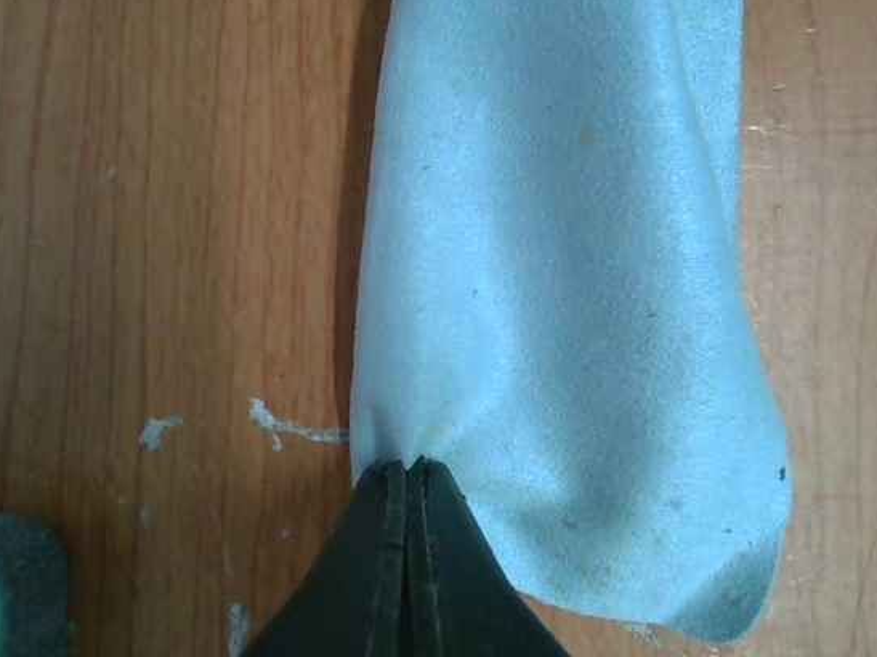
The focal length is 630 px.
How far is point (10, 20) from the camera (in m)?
0.103
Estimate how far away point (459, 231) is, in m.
0.093
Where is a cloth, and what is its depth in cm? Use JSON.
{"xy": [555, 345], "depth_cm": 9.2}
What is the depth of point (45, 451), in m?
0.100
